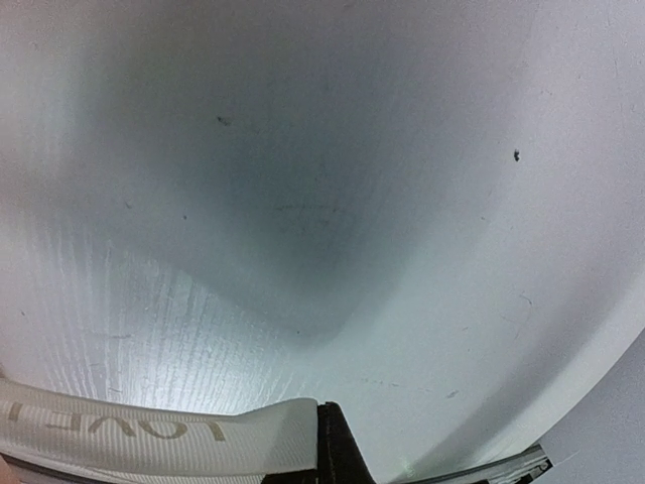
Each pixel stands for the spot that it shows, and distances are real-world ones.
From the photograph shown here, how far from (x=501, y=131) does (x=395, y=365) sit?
0.093m

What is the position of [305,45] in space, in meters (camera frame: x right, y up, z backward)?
(-0.002, 0.041, -0.064)

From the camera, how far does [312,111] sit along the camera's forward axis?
0.237 ft

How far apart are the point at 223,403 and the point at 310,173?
9.5 centimetres

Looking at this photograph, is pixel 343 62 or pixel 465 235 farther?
pixel 465 235

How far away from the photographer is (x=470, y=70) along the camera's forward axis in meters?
0.073

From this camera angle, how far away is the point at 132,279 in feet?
0.279

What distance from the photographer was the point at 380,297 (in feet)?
0.349

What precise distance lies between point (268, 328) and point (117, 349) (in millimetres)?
51

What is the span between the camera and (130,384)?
107 mm

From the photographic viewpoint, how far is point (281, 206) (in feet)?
0.273

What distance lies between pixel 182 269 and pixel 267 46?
58 mm

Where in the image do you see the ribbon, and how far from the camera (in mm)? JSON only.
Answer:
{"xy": [151, 439], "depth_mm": 76}

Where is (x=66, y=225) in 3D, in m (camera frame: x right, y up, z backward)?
(-0.063, 0.004, -0.073)

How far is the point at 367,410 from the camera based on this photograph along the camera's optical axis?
145mm

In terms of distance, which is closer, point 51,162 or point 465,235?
point 51,162

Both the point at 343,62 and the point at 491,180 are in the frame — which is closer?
the point at 343,62

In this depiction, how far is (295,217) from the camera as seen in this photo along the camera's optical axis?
85 mm
